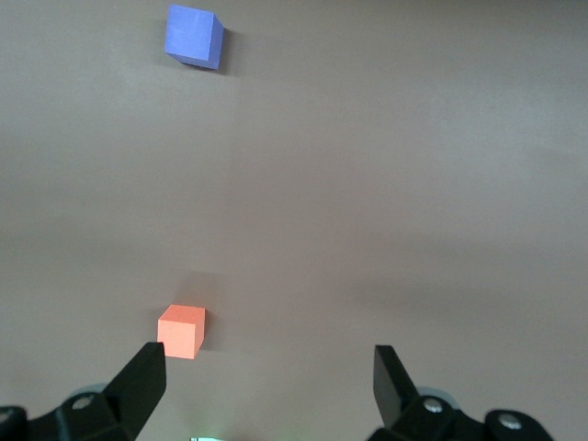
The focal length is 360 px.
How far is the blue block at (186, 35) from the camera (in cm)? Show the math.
Real span ≈ 7.6 cm
Edge pixels: (166, 32), (222, 41)
Apparent span = √((222 − 166)² + (41 − 32)²) = 57 px
Distance = focal length × real span / apparent span = 360 × 7.6 / 57 = 48.0 cm
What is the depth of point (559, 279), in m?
0.600
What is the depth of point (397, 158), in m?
0.559
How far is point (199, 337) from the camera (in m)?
0.598
